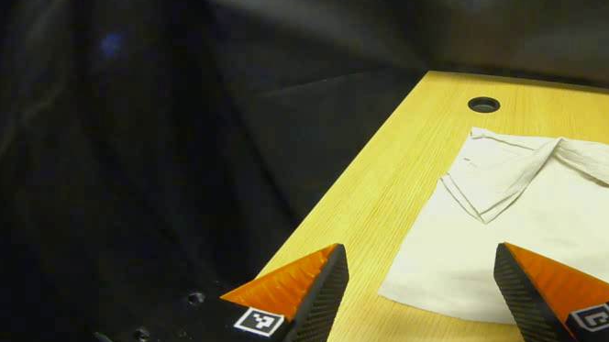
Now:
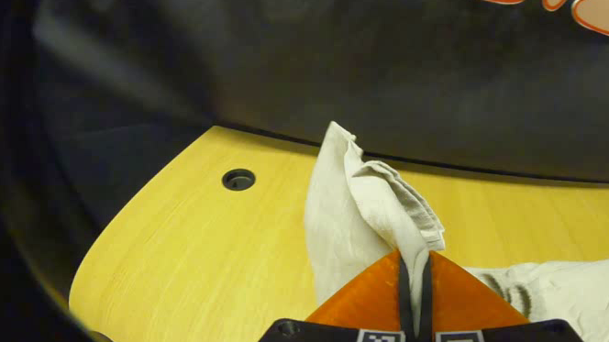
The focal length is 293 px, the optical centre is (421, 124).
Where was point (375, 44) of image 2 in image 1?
out of view
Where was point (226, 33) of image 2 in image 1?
out of view
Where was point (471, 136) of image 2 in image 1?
out of view
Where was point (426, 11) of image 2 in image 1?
out of view
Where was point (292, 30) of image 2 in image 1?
out of view
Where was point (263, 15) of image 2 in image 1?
out of view
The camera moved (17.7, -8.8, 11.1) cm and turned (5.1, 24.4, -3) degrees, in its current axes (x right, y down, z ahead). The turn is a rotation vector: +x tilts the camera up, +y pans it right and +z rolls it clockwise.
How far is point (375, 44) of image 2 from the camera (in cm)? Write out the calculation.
Match in image 1: out of view, so can't triangulate
Depth ≈ 35.9 cm
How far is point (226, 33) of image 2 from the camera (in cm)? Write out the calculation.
Match in image 1: out of view, so can't triangulate
Depth ≈ 31.8 cm
